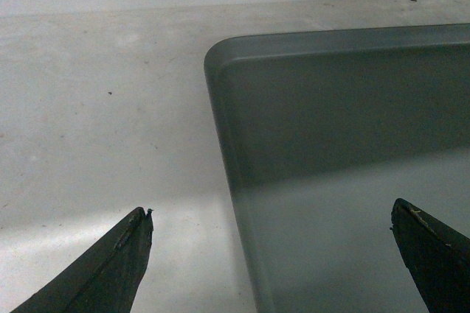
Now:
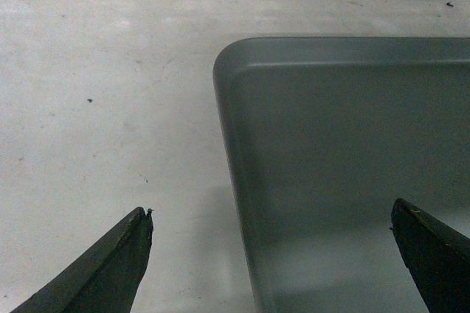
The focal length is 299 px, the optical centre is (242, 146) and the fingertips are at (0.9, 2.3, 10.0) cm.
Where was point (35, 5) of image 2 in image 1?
[63, 25]
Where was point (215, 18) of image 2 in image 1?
[206, 25]
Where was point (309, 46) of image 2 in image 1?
[283, 41]
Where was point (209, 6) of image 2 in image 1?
[201, 15]
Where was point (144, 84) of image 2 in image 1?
[152, 78]
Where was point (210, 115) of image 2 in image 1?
[204, 100]
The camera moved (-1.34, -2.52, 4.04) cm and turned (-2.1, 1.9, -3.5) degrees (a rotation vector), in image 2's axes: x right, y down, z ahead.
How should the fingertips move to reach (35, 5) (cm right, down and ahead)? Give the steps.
Match in image 1: (63, 25)
Lens distortion: small, but the point shifts too little to triangulate reliably
Depth by eye ~ 19.8 cm
Right of the camera ~ -13.8 cm
Down from the camera ~ -9.5 cm
From the fingertips = (right, down, depth) - fingertips = (-13.8, -9.5, 19.8) - (0.9, 2.3, 10.0) = (-14.7, -11.8, 9.8) cm
Would the fingertips close on that exact spot? no
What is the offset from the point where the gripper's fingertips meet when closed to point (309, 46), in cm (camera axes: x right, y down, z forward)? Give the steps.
Match in image 1: (283, 41)
Lens distortion: small
Without the rotation = (283, 41) rotated by (2.1, -1.9, 3.5) degrees = (280, 31)
Disparity in x = 280 - 309 = -29 px
Pixels from centre = 280 - 242 = 38 px
Depth = (focal length * move right - pixels from centre * move ahead) / disparity = (299 * (-1.34) - 38 * 4.04) / (-29) = (-400.66 - 153.52) / (-29) = -554.18 / (-29) = 19.1 cm
Right of the camera = (x - centre x) * depth / focal length = (309 - 242) * 19.1 / 299 = 4.3 cm
Down from the camera = (y - centre y) * depth / focal length = (46 - 146) * 19.1 / 299 = -6.4 cm
From the fingertips = (right, down, depth) - fingertips = (4.3, -6.4, 19.1) - (0.9, 2.3, 10.0) = (3.4, -8.7, 9.1) cm
Would the fingertips close on that exact spot? no
